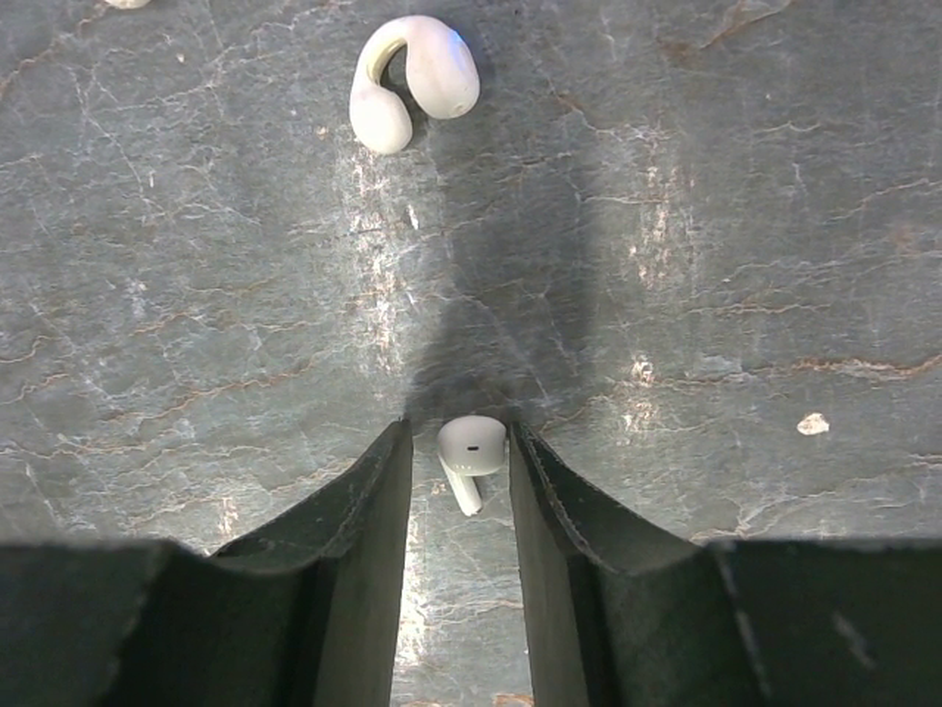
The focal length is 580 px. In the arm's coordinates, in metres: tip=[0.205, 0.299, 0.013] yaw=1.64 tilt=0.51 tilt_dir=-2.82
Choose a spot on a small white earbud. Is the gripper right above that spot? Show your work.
Small white earbud: pixel (468, 441)
Where the gripper would land: (460, 435)
Offset right in the image ≈ 0.002 m
Offset up in the image ≈ 0.000 m
Image right, in the arm's axes = (cos(yaw), sin(yaw)) = (cos(1.64), sin(1.64)) = (-0.069, 0.998)
Image up, in the arm's axes = (-sin(yaw), cos(yaw)) = (-0.998, -0.069)
Move = offset right × image right + offset up × image up = 0.002 × (-0.069, 0.998) + 0.000 × (-0.998, -0.069) = (0.000, 0.002) m
Target = tip + move = (0.205, 0.299) + (0.000, 0.002) = (0.205, 0.301) m
Length of the move = √(0.000² + 0.002²) = 0.002 m
Lined up (within 0.02 m)? 0.002 < 0.02, so yes
